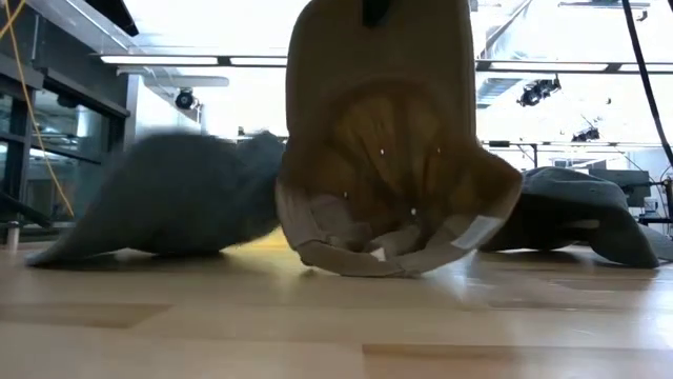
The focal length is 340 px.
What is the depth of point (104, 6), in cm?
36.0
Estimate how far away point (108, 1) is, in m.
0.359
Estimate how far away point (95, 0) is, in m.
0.353
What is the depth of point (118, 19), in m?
0.370
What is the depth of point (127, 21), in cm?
37.6
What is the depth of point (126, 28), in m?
0.430
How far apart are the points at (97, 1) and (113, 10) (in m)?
0.014
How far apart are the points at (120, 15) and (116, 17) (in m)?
0.005
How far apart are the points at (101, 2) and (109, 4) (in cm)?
0.7
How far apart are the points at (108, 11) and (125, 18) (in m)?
0.016
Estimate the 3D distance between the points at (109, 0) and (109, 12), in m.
0.011
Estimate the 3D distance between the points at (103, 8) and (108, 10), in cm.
0.5
